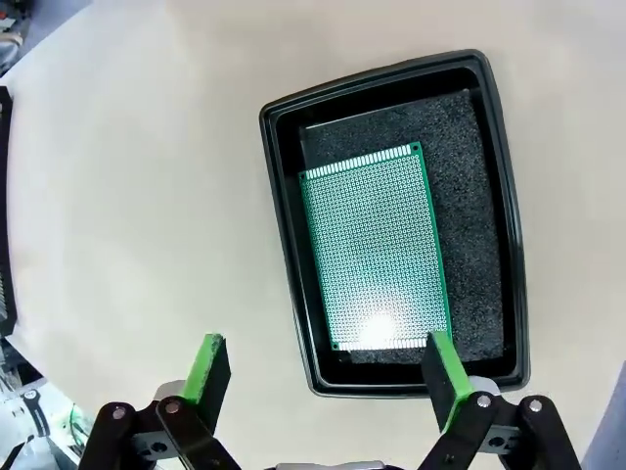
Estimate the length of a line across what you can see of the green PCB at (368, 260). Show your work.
Actual span ≈ 7.9 cm
Endpoints: (317, 270), (439, 247)
Apparent span = √((439 − 317)² + (270 − 247)²) = 124 px
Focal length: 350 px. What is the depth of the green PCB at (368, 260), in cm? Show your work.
Distance = focal length × actual span ÷ apparent span = 350 × 7.9 ÷ 124 = 22.3 cm
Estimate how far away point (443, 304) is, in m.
0.198
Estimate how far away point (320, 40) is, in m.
0.215
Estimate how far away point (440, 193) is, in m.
0.192
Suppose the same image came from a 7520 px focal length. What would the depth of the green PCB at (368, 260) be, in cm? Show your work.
Distance = focal length × actual span ÷ apparent span = 7520 × 7.9 ÷ 124 = 479.1 cm
